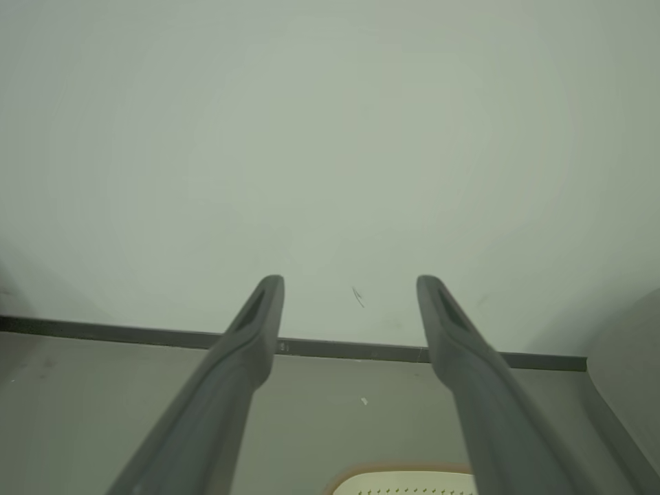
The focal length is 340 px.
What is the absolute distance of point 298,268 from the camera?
2.101 feet

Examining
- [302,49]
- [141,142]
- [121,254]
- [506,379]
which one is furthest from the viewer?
[121,254]

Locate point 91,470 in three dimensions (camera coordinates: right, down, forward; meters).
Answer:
(-0.357, 0.335, 0.517)

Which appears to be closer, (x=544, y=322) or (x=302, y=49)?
(x=302, y=49)

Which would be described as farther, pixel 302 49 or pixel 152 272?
pixel 152 272

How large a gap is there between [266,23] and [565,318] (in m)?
0.759

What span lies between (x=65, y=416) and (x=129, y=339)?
18.3 centimetres

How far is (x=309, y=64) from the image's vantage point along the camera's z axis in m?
0.467

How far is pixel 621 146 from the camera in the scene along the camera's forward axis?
1.569 ft

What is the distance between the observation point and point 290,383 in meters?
0.677

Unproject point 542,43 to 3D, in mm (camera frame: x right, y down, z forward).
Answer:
(291, -281, 423)

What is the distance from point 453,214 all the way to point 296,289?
32.5 cm

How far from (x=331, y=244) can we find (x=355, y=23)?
1.129ft

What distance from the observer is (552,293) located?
62.8cm

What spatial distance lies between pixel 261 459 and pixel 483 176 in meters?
0.578

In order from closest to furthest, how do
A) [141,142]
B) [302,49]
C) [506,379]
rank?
1. [506,379]
2. [302,49]
3. [141,142]

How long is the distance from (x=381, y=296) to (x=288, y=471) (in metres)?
0.329

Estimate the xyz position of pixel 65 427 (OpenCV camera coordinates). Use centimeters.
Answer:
(-43.5, 29.6, 57.1)

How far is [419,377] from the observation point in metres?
0.699

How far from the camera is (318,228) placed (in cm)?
59.6

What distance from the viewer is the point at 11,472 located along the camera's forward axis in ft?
1.637

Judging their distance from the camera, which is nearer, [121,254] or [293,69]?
[293,69]

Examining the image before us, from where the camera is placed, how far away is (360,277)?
0.642 meters
